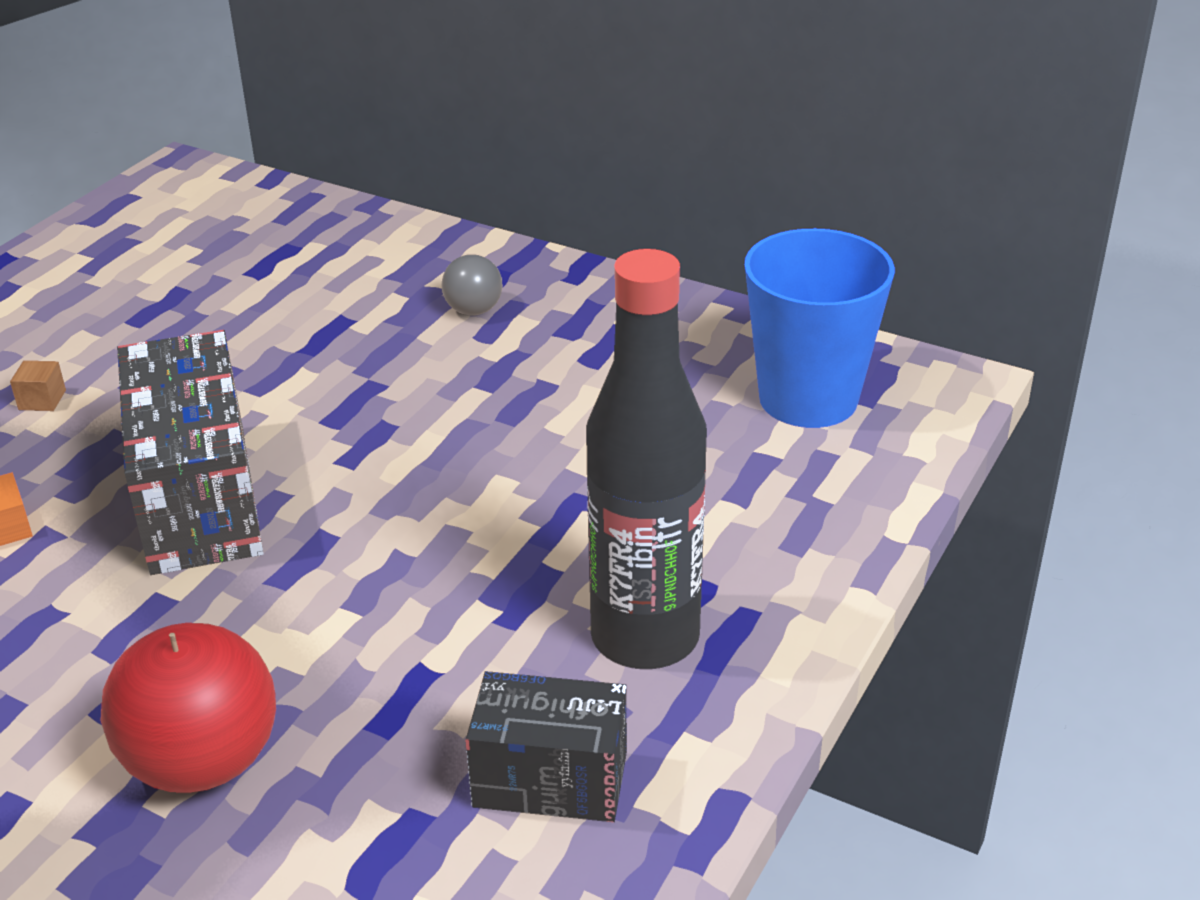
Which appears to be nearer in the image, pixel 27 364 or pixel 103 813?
pixel 103 813

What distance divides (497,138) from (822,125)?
0.964ft

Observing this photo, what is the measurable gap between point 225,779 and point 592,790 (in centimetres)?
17.7

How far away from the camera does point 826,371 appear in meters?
0.98

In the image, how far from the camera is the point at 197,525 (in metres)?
0.90

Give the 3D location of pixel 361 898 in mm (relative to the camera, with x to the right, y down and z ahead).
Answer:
(-110, 207, 731)

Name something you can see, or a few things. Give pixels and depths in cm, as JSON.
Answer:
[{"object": "cube", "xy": [38, 385], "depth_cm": 102.8}, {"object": "cup", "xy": [815, 337], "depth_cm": 96.1}]

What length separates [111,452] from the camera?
100.5cm

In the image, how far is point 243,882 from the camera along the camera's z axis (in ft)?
2.43

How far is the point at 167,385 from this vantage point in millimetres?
929

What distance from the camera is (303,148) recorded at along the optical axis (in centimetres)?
143.4

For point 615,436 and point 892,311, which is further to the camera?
point 892,311

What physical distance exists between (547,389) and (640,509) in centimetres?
28.8

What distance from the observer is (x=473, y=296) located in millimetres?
1100

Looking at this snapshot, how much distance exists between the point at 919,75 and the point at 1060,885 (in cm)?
79.3

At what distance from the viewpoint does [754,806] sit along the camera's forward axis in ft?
2.53

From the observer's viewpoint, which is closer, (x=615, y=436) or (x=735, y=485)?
(x=615, y=436)

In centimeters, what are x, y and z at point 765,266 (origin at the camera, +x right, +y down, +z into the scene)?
(10.5, -11.7, 101.1)
